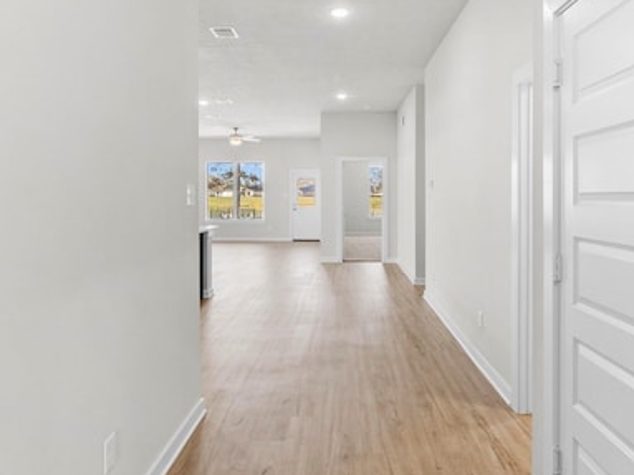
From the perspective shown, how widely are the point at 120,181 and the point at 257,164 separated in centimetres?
1253

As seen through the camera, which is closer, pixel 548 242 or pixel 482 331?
pixel 548 242

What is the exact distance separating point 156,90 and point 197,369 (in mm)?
1626

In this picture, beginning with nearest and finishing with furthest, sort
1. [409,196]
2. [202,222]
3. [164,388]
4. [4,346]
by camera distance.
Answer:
[4,346] < [164,388] < [409,196] < [202,222]

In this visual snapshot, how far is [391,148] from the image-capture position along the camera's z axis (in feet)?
32.1

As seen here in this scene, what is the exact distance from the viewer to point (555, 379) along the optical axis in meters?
1.97

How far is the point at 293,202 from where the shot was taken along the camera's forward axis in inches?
566

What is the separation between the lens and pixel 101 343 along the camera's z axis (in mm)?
1866

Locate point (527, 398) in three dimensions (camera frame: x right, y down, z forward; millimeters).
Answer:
(1285, 972, 3217)

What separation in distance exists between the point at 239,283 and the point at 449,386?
4.66 metres

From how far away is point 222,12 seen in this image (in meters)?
4.47

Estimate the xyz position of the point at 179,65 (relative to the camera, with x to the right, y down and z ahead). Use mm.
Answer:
(-701, -885, 2629)

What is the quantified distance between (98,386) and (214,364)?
2.33 m

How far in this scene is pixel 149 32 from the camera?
2.22 meters

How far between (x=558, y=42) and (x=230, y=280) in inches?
267

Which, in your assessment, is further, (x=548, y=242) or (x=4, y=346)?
(x=548, y=242)

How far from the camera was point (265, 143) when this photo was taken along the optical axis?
1421 cm

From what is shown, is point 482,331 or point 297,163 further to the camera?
point 297,163

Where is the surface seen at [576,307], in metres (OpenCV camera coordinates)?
(0.90, 0.24, 1.80)

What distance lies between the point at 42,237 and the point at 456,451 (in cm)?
223

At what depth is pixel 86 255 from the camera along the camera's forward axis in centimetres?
174

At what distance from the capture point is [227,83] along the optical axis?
739cm

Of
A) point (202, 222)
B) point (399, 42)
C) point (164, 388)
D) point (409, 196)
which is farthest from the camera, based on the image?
point (202, 222)
